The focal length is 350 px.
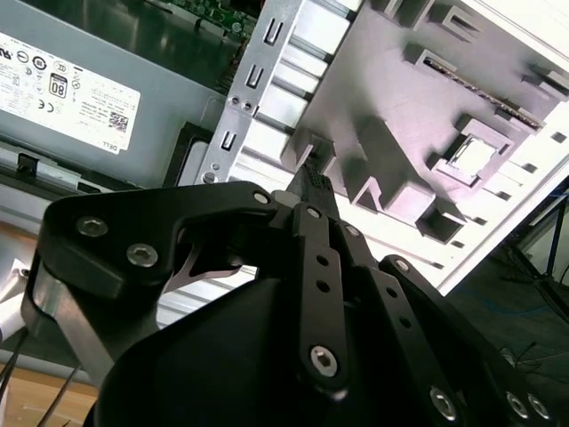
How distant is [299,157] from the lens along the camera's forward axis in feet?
1.133

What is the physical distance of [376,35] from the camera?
31.1 centimetres

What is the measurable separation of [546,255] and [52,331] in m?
1.655

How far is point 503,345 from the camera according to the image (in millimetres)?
1899

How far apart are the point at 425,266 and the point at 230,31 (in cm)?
36.7

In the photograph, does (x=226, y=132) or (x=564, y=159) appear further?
(x=564, y=159)

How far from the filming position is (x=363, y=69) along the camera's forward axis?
327 mm

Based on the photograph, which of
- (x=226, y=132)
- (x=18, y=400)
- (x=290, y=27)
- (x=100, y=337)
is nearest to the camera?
(x=100, y=337)

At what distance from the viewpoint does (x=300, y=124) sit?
14.08 inches

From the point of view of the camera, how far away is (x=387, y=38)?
0.312 meters

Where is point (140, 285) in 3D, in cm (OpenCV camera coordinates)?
(-2.8, 1.5, 6.9)

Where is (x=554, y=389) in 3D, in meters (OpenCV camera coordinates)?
(1.658, 1.090, 2.136)

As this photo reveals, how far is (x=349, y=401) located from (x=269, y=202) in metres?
0.069

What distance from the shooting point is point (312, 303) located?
0.077 metres

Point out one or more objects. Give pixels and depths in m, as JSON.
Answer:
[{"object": "fixture", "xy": [373, 99], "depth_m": 0.342}, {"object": "cpu", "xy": [471, 156], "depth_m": 0.358}]

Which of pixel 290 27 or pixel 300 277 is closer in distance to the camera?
pixel 300 277

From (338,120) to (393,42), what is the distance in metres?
0.085

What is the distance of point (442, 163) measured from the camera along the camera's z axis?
1.202ft
